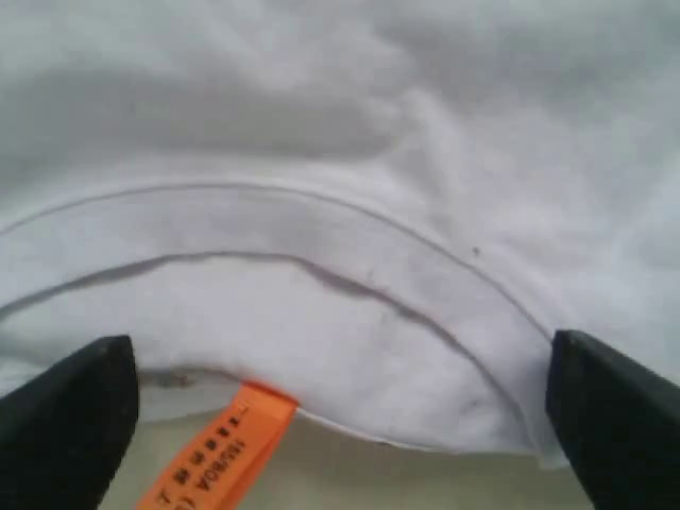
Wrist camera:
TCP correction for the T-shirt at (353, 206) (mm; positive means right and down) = [2, -30]
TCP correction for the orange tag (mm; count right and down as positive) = [-27, 12]
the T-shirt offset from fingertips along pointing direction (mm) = 28
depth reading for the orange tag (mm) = 108
